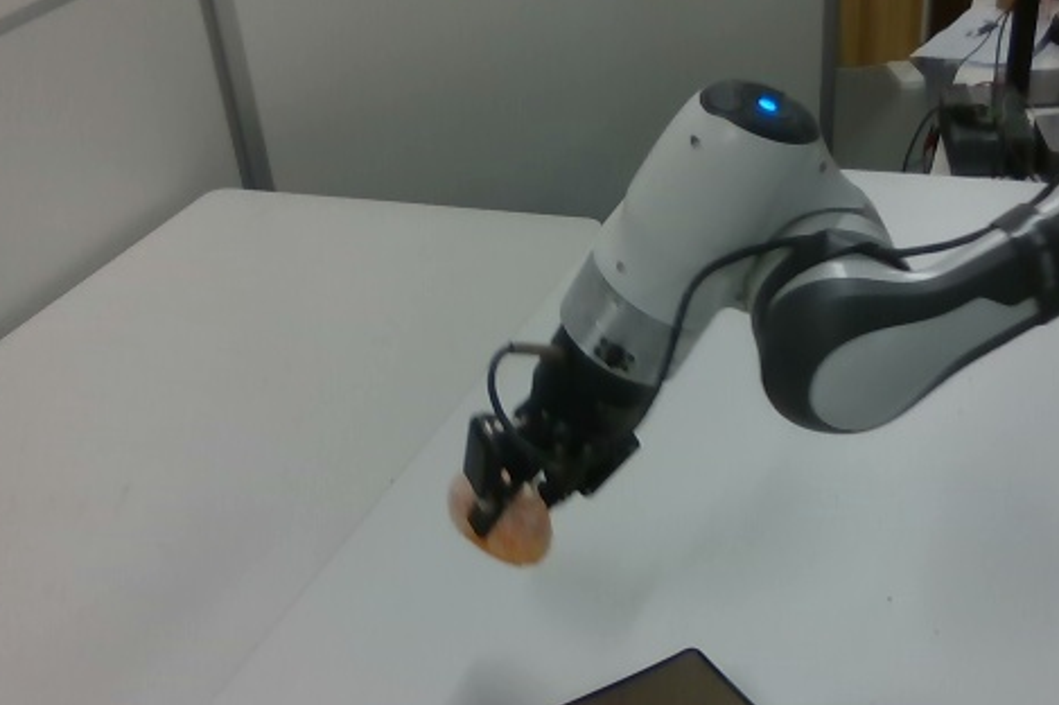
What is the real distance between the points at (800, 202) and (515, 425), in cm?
23.3
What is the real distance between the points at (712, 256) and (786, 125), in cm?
8.3
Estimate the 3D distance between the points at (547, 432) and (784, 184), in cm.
23.3
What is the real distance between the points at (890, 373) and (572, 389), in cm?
21.0
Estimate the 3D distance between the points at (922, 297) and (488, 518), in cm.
35.0
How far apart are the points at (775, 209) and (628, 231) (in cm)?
8.7
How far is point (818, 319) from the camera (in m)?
0.757
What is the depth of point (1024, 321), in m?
0.772
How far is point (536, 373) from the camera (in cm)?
90.3
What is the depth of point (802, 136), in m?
0.772
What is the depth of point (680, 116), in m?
0.787
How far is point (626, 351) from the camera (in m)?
0.842
